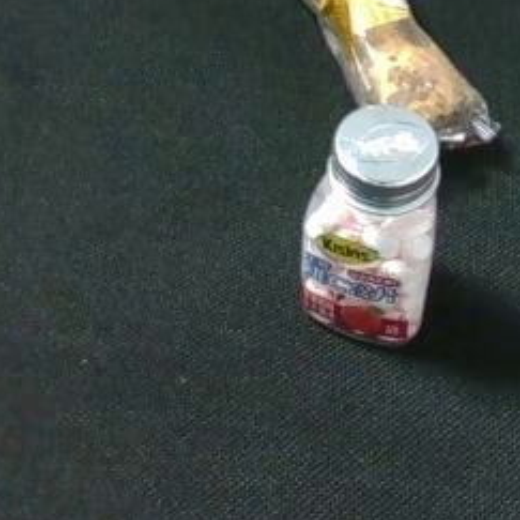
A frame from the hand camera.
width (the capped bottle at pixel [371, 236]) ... 41 mm
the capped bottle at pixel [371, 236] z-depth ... 385 mm
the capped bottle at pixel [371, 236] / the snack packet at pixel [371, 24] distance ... 111 mm
